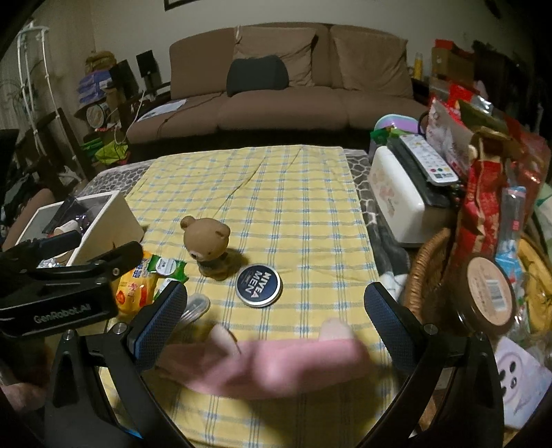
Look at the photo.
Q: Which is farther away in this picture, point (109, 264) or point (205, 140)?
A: point (205, 140)
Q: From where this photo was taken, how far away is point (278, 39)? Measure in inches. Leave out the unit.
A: 38.4
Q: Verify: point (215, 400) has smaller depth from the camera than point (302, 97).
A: Yes.
